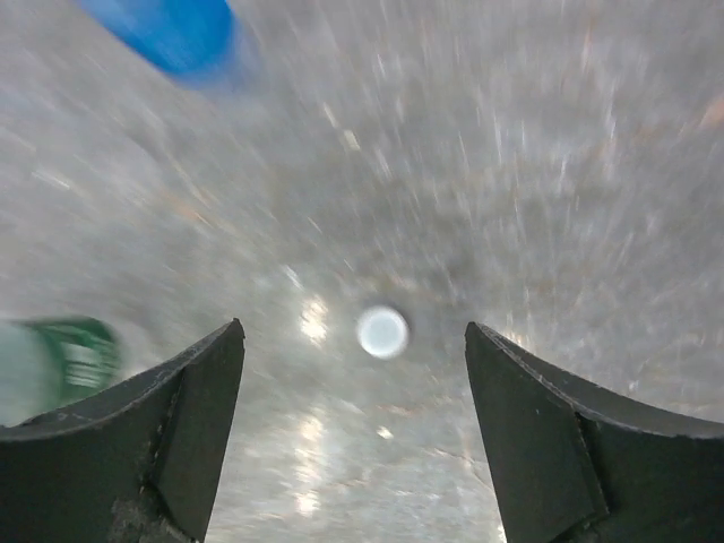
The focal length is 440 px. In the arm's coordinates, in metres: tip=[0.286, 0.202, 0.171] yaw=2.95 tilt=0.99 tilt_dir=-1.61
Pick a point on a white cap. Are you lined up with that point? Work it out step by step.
White cap: at (382, 332)
Going straight down, the gripper lands at: (407, 327)
Gap right in the image ≈ -0.016 m
Gap up in the image ≈ -0.003 m
Image right, in the arm's axes = (cos(yaw), sin(yaw)) = (cos(2.95), sin(2.95)) = (-0.982, 0.190)
Image up, in the arm's axes = (-sin(yaw), cos(yaw)) = (-0.190, -0.982)
Move = gap right × image right + gap up × image up = -0.016 × (-0.982, 0.190) + (-0.003) × (-0.190, -0.982) = (0.016, 0.000) m
New position = tip + move = (0.286, 0.202) + (0.016, 0.000) = (0.302, 0.202) m
Length of the move = √(0.016² + 0.000²) = 0.016 m
Lined up (within 0.02 m)? 0.016 < 0.02, so yes
